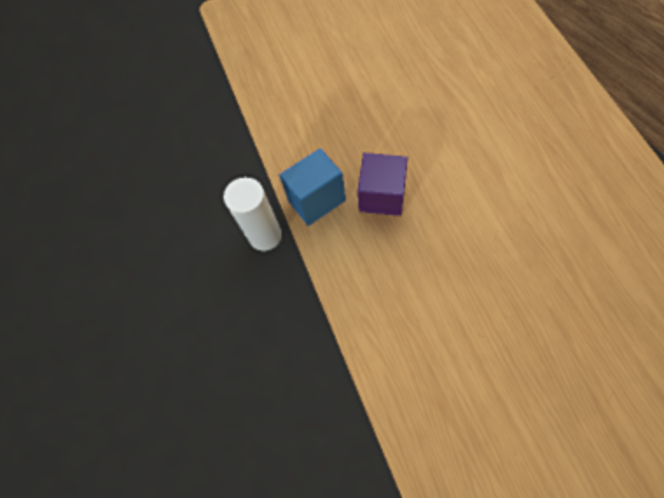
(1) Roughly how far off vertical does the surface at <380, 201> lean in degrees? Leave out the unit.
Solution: 1
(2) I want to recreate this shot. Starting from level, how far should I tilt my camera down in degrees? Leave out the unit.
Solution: 67
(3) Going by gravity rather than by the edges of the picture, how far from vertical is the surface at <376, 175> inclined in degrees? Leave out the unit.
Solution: 90
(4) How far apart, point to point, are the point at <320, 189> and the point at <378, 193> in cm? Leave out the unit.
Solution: 4.8
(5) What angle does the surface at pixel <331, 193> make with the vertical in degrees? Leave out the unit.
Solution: 1
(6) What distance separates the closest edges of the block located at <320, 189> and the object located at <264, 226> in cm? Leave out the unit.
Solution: 2.1
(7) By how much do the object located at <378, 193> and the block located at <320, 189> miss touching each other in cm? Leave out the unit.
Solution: 1.3
